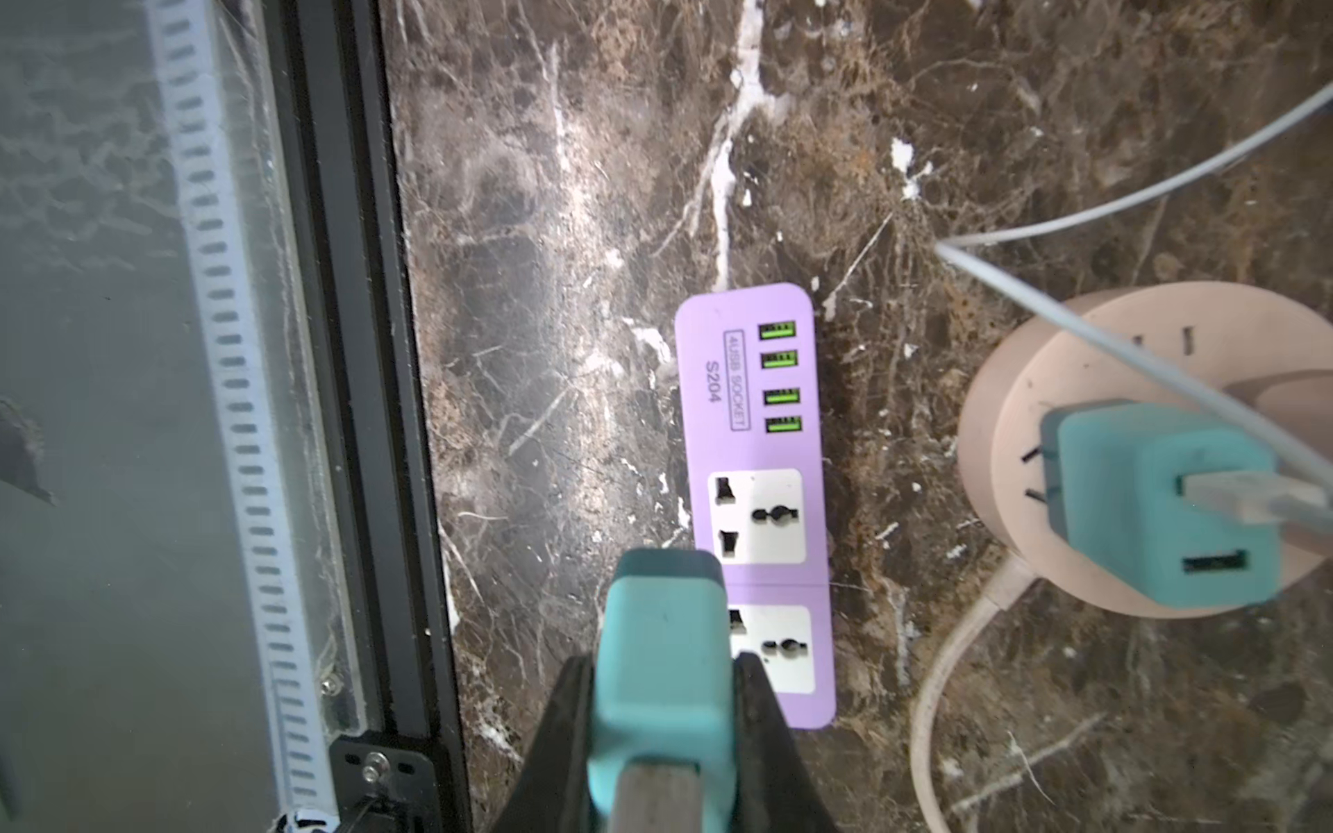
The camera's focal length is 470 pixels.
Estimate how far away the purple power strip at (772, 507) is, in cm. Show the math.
True size ≈ 4.8 cm
Endpoints: (693, 512), (823, 504)
Apparent size = √((823 - 693)² + (512 - 504)²) = 130 px
Distance = focal length × true size / apparent size = 470 × 4.8 / 130 = 17.4 cm
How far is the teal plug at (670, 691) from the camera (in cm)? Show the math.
True size ≈ 2.3 cm
Endpoints: (593, 690), (732, 692)
Apparent size = √((732 - 593)² + (692 - 690)²) = 139 px
Distance = focal length × true size / apparent size = 470 × 2.3 / 139 = 7.8 cm
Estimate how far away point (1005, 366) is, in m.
0.161
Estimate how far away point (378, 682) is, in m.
0.259
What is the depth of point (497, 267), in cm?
21.3
